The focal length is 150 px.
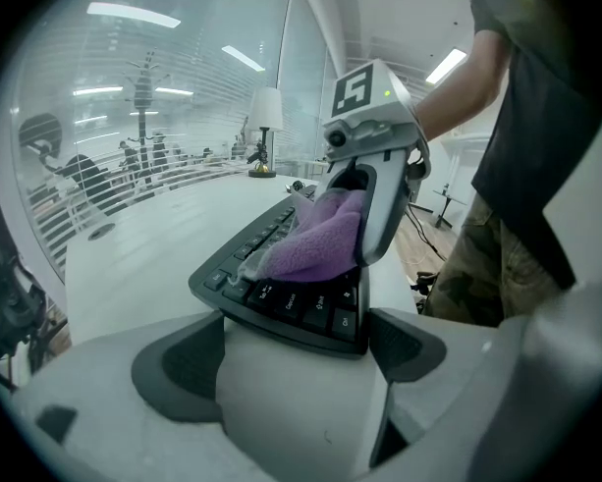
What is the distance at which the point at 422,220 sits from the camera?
283.8 centimetres

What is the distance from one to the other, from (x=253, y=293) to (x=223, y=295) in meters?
0.022

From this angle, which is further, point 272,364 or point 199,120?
point 199,120

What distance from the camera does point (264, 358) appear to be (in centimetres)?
8.1

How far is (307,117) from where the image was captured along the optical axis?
112.0 cm

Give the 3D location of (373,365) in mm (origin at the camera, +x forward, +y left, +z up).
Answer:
(80, -51, -88)

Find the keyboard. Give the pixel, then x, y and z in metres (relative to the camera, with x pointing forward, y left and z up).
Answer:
(291, 295), at (0.101, 0.007, -0.039)

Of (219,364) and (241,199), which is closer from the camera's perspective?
(219,364)

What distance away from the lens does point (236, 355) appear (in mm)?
79

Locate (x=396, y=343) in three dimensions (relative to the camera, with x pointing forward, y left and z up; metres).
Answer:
(0.041, -0.034, -0.036)

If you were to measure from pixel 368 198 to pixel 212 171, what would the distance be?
1.972ft

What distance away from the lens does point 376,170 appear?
128 mm

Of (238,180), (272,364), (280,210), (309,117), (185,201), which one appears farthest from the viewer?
(309,117)

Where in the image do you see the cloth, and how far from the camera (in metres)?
[315, 251], 0.106 metres

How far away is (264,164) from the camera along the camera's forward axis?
61.0 cm

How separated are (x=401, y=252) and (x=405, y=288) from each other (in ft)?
5.979

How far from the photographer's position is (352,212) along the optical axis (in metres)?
0.122

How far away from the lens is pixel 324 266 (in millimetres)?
111
